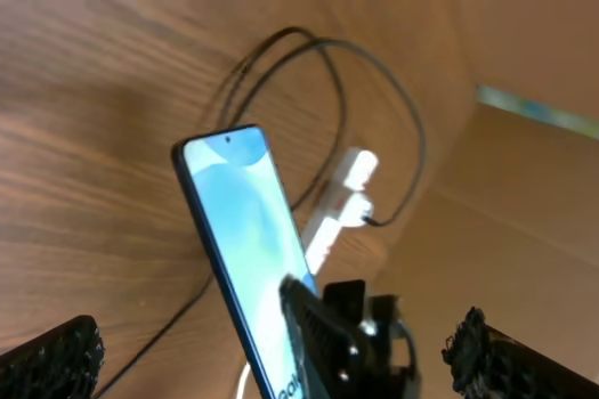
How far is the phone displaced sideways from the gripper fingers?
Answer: 3.1 centimeters left
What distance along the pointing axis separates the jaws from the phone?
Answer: 11.3 centimeters
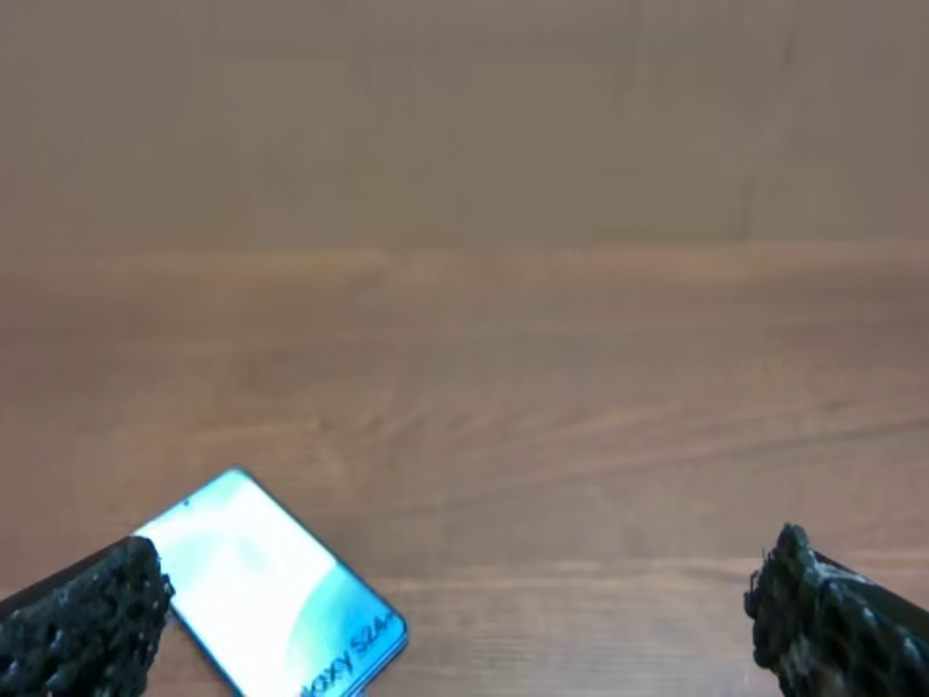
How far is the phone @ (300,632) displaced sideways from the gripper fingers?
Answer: 8.2 centimeters left
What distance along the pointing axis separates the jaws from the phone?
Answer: 14.0 centimeters
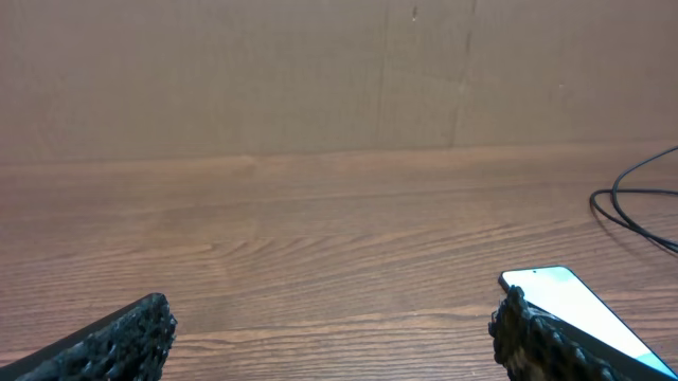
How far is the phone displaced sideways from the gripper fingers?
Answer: 20.5 centimeters right
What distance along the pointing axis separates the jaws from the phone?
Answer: 17.8 centimeters
